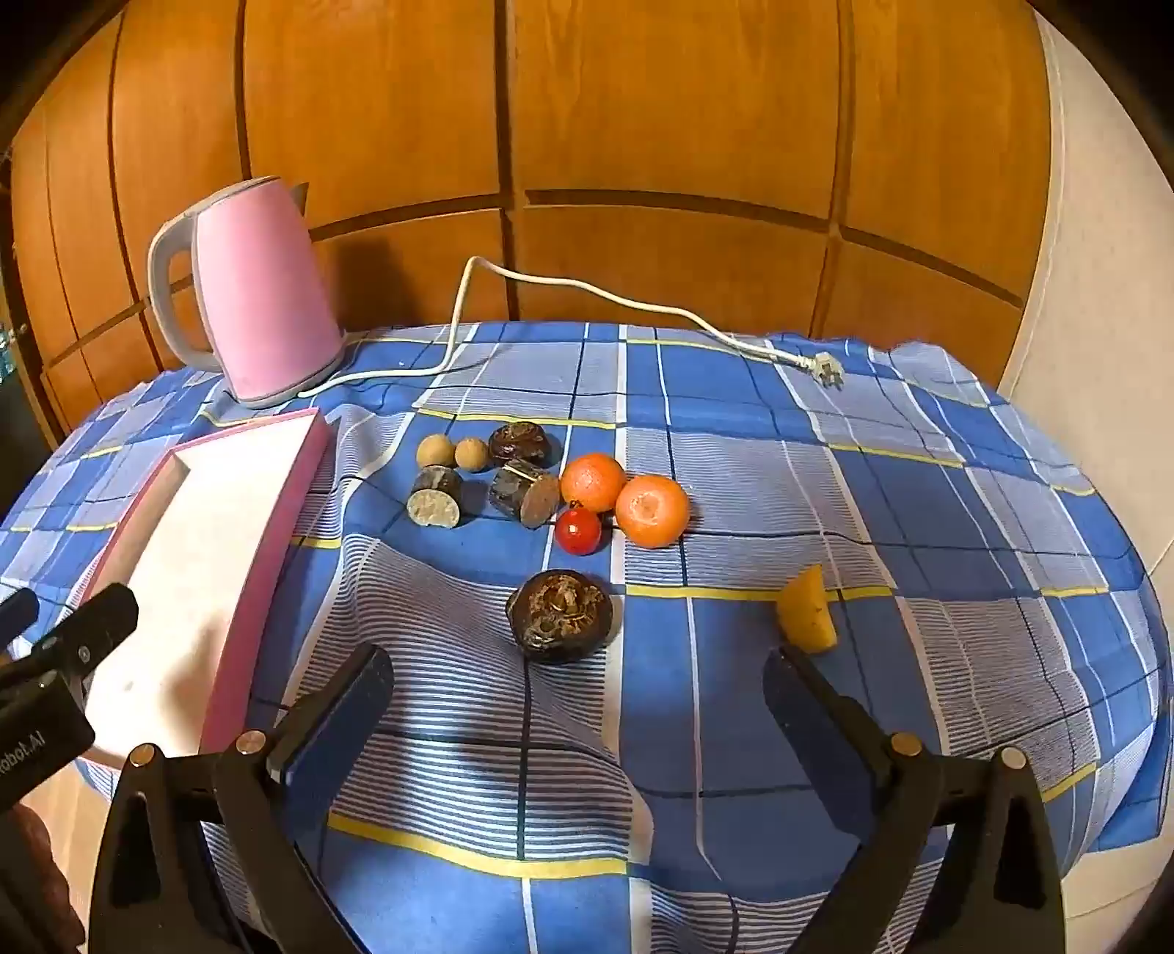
1. Looking from the camera, on which side of the dark wrinkled fruit seen at 560,617 would you find the yellow fruit wedge, right or left?
(A) left
(B) right
B
2. Hauling the dark wrinkled fruit seen at 560,617 over to the yellow fruit wedge, which side of the dark wrinkled fruit seen at 560,617 is the trailing side, right or left?
(A) right
(B) left
B
